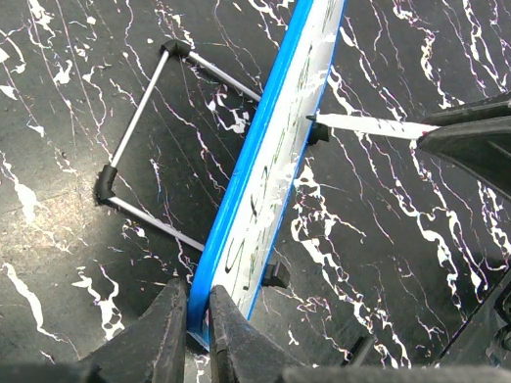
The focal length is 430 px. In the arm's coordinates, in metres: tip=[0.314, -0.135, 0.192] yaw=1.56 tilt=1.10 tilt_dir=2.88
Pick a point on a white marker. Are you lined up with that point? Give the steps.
White marker: at (364, 124)
Spot straight below the gripper: (94, 300)
Gap right in the image: about 0.143 m
Gap up in the image: about 0.111 m
Image right, in the arm's axes = (cos(yaw), sin(yaw)) = (cos(1.56), sin(1.56)) = (0.011, 1.000)
Image up, in the arm's axes = (-sin(yaw), cos(yaw)) = (-1.000, 0.011)
Move = gap right * image right + gap up * image up = 0.143 * (0.011, 1.000) + 0.111 * (-1.000, 0.011) = (-0.109, 0.144) m
Goal = tip + move = (0.314, -0.135) + (-0.109, 0.144) = (0.205, 0.009) m
Distance to move = sqrt((-0.109)^2 + 0.144^2) = 0.181 m
Lined up (within 0.02 m)? 0.181 >= 0.02, so no
